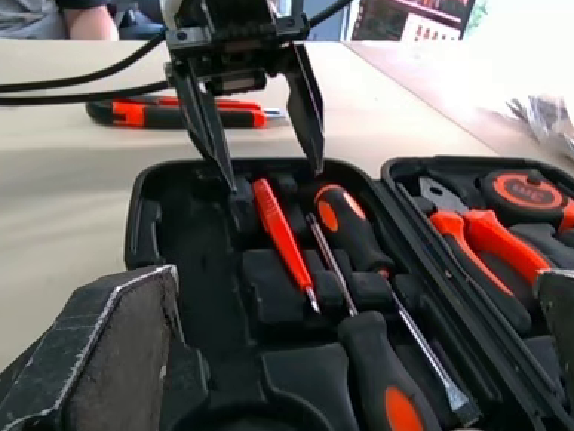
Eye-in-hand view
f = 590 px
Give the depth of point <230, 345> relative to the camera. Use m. 0.245 m
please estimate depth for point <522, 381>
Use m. 0.220 m
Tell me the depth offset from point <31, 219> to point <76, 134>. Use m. 0.108 m
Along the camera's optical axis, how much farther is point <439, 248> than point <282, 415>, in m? 0.089 m
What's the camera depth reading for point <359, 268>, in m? 0.295 m
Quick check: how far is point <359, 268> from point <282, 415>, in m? 0.104 m
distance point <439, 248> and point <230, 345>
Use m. 0.123 m
